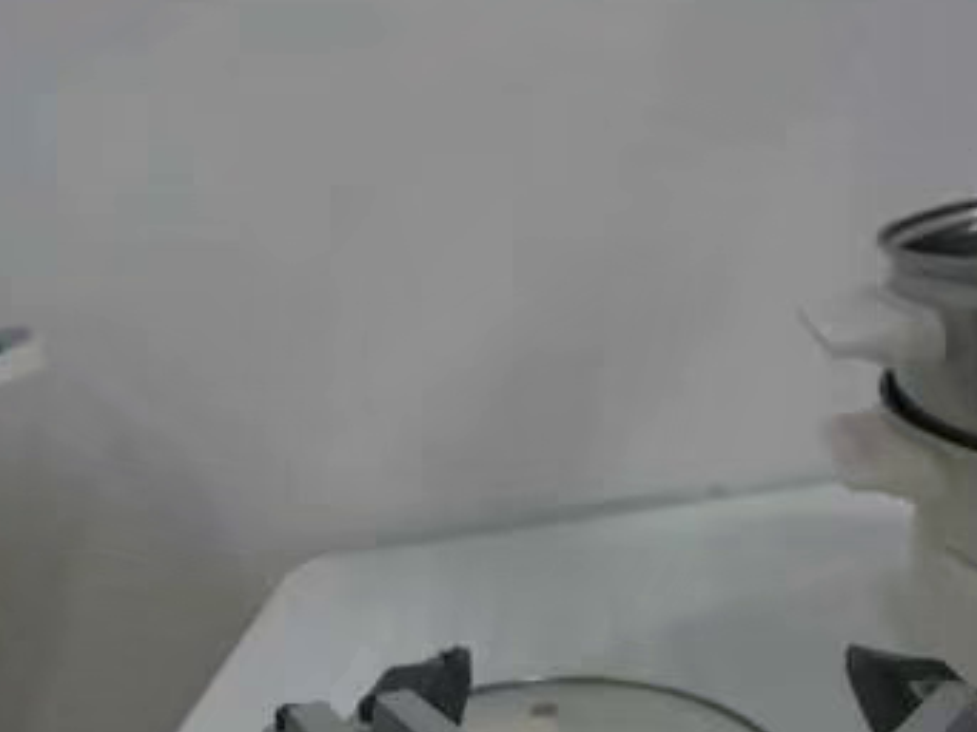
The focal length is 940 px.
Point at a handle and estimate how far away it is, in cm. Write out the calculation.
Position in the image: (867, 326)
Edges: (807, 326), (944, 326)
Size in the image = 944 - 807 = 137 px
Physical size ≈ 5.5 cm
Distance from the camera = focal length * physical size / size in the image = 940 * 5.5 / 137 = 37.7 cm
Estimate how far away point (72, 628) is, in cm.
76.2
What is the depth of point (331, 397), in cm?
70.9
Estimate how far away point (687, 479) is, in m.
0.735
